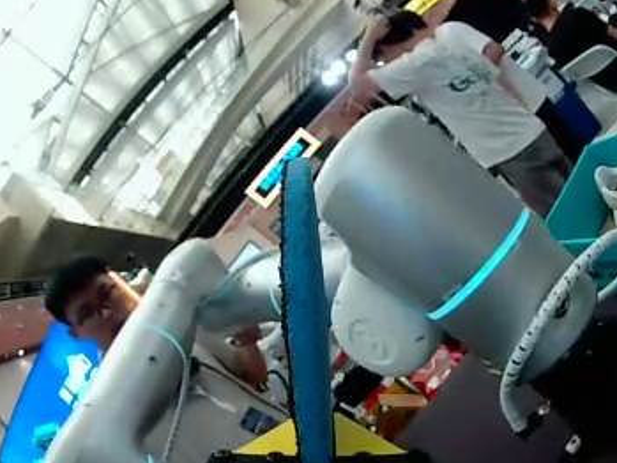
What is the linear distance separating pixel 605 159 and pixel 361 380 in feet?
6.892

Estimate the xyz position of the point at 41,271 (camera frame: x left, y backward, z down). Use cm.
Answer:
(407.7, -460.0, 46.1)

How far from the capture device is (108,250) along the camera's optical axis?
6001 millimetres

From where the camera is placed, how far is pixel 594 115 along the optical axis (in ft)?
7.402

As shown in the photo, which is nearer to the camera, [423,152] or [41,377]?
[423,152]

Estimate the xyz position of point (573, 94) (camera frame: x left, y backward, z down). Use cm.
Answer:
(-207.6, -228.1, -117.9)

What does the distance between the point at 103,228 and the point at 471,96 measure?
19.293 ft

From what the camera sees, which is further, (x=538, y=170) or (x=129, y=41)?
(x=129, y=41)

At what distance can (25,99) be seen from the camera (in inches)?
140.23

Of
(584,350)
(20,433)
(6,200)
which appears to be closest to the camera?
(584,350)

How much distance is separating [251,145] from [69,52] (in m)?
4.523

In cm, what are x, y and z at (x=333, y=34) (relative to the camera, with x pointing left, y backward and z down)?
(-45.1, -665.1, -393.6)

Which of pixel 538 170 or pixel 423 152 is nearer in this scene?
pixel 423 152

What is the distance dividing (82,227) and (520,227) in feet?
20.110

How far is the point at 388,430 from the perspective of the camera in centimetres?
173.6

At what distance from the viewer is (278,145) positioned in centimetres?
791.1

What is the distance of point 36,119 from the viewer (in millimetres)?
3946

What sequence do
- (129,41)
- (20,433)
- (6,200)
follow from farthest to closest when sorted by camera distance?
(129,41)
(6,200)
(20,433)

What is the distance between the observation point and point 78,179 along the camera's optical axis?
5.399 metres

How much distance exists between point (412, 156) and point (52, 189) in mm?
6009

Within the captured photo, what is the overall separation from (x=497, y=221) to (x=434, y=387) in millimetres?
1832

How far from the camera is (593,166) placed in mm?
649

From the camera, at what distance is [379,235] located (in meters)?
0.204
